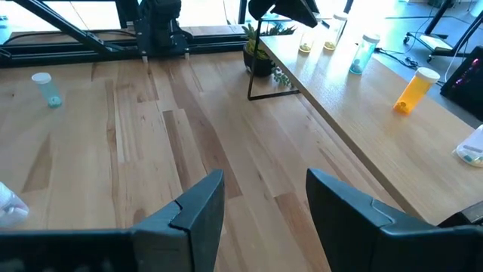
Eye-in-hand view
Please find the distance between the small yellow bottle at pixel (425, 78) and the gripper's fingertips. (Unit: cm) Number only. 29.8
